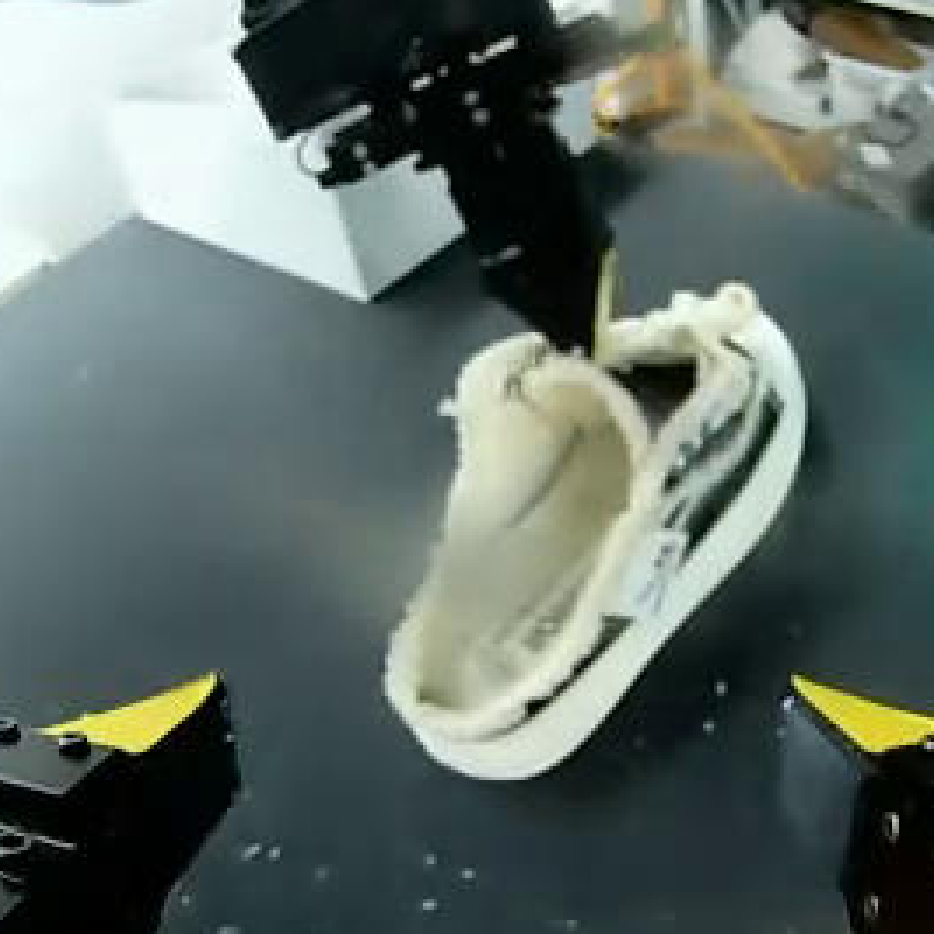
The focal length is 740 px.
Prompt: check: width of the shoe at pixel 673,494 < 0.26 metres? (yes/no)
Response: Yes

